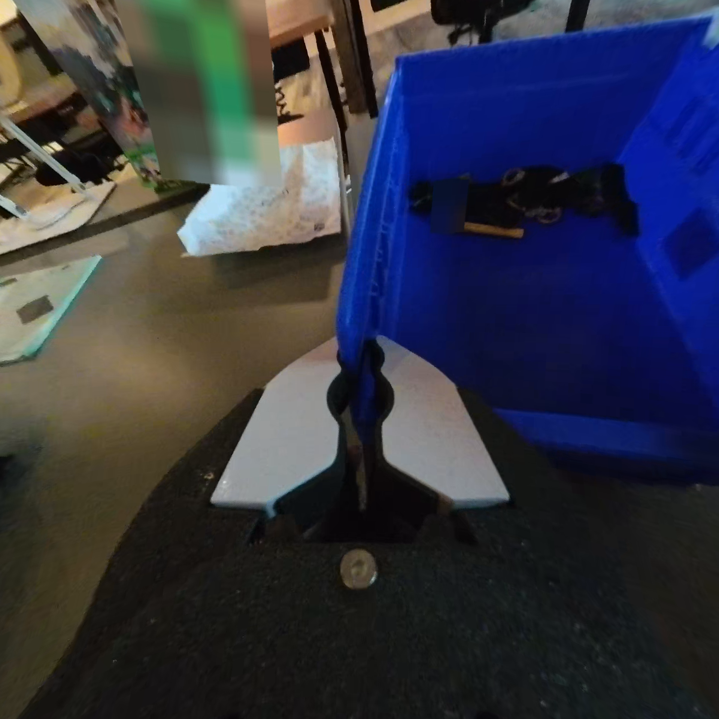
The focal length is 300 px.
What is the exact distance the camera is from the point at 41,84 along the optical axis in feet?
5.564

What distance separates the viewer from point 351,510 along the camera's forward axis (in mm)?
174

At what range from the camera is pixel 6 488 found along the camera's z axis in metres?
0.247

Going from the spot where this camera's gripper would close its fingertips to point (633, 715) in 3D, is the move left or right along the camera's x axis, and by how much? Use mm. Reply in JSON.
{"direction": "right", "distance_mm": 33}

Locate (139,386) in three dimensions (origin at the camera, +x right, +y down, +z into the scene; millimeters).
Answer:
(-199, 25, 273)

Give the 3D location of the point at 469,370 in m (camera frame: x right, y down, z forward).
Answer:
(0.074, 0.008, 0.202)

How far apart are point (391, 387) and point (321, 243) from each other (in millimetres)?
265

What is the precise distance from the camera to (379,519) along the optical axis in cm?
17.0

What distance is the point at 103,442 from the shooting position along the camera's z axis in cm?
24.8

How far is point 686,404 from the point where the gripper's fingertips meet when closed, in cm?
18.5

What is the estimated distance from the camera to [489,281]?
236 mm

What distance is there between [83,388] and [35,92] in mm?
2334

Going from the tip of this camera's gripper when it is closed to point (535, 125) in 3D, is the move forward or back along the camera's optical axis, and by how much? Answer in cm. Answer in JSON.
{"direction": "forward", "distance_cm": 10.9}

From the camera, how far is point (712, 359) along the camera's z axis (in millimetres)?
166

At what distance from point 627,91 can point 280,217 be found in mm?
314

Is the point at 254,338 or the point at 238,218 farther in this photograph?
the point at 238,218

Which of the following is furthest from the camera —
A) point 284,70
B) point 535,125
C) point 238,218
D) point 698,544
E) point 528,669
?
point 284,70

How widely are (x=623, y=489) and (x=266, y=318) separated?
0.920ft

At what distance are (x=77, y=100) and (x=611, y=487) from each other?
7.880ft

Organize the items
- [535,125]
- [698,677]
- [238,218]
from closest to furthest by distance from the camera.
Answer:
[698,677] → [535,125] → [238,218]

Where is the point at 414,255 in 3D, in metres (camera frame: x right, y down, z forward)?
(0.048, -0.091, 0.266)

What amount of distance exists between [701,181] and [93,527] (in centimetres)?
44.9

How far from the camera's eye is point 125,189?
0.572m

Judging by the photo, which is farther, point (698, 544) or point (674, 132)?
point (674, 132)

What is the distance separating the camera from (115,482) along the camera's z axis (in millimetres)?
225

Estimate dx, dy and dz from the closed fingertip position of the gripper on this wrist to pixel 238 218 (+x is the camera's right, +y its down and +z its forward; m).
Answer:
(-0.151, -0.166, 0.232)

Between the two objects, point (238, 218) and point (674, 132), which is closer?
point (674, 132)
